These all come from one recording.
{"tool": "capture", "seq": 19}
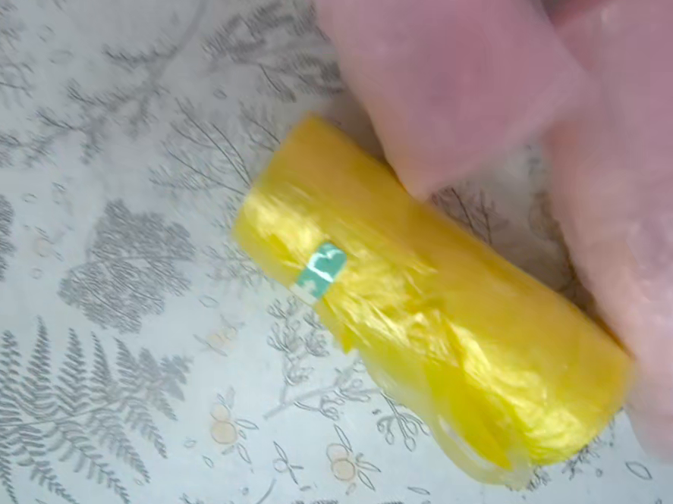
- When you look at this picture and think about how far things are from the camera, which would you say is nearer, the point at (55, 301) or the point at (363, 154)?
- The point at (363, 154)
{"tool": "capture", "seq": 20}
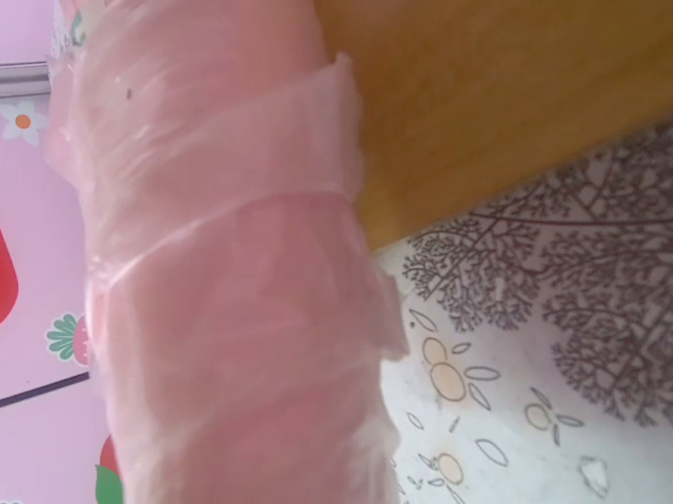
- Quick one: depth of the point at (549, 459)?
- Approximately 11.8 cm
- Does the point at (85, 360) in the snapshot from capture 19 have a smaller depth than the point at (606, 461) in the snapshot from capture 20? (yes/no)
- No
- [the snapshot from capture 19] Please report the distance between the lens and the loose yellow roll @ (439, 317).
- Approximately 17.1 cm
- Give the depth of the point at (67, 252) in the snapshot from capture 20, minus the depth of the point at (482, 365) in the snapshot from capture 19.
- 45.6 cm
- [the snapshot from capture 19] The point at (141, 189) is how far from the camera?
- Approximately 22.2 cm
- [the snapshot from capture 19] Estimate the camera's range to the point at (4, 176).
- Approximately 22.8 cm
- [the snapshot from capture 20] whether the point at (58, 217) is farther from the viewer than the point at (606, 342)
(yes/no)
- Yes
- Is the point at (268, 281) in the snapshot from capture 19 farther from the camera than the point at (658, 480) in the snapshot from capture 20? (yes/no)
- Yes
